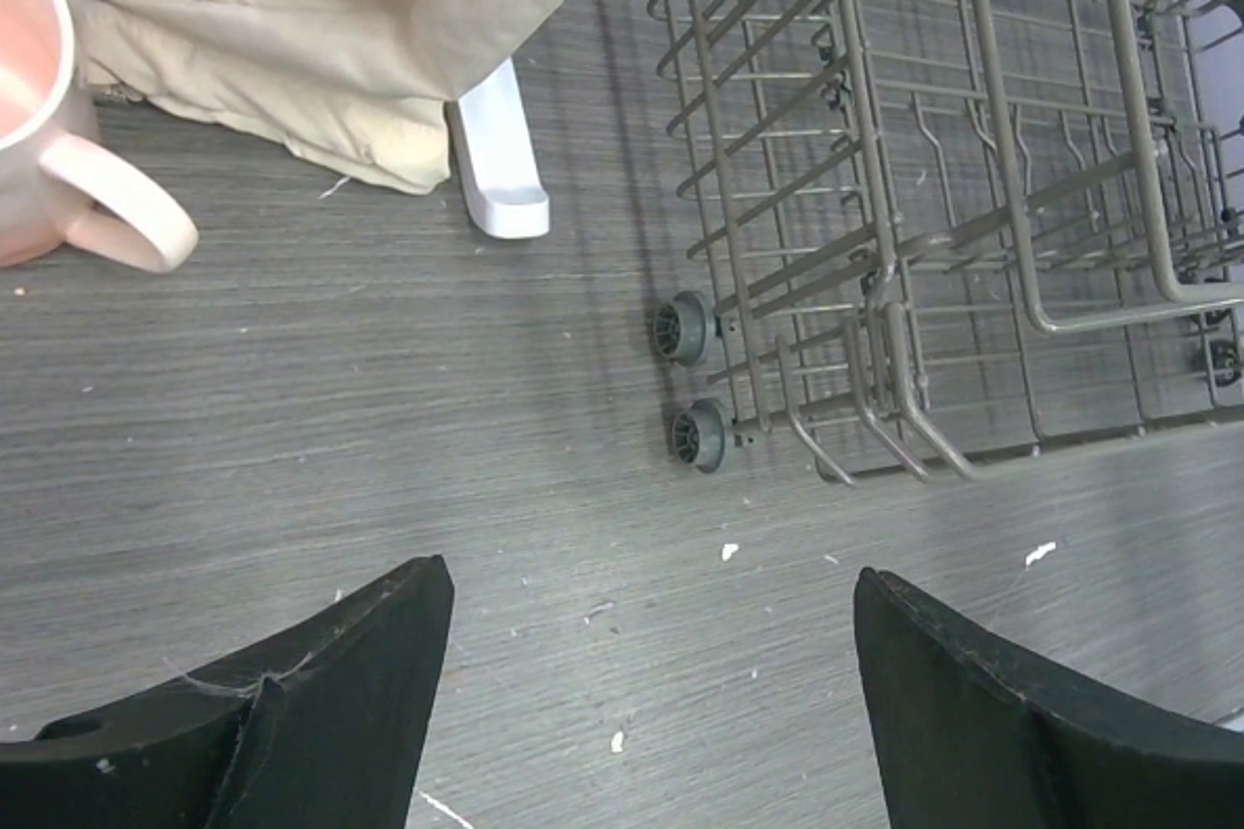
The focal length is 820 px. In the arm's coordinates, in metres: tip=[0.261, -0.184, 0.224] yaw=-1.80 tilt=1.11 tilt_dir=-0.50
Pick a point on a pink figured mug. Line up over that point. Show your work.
Pink figured mug: pixel (49, 164)
Spot straight below the gripper: (412, 598)
Error right in the image ≈ -0.123 m
Error up in the image ≈ 0.117 m
Image right, in the arm's axes = (cos(yaw), sin(yaw)) = (cos(-1.80), sin(-1.80)) = (-0.227, -0.974)
Image up, in the arm's axes = (-sin(yaw), cos(yaw)) = (0.974, -0.227)
Move = error right × image right + error up × image up = -0.123 × (-0.227, -0.974) + 0.117 × (0.974, -0.227) = (0.142, 0.093) m
New position = tip + move = (0.261, -0.184) + (0.142, 0.093) = (0.403, -0.091) m
Distance to move = √(0.142² + 0.093²) = 0.170 m
Lined up to begin with (within 0.02 m)? 0.170 ≥ 0.02, so no
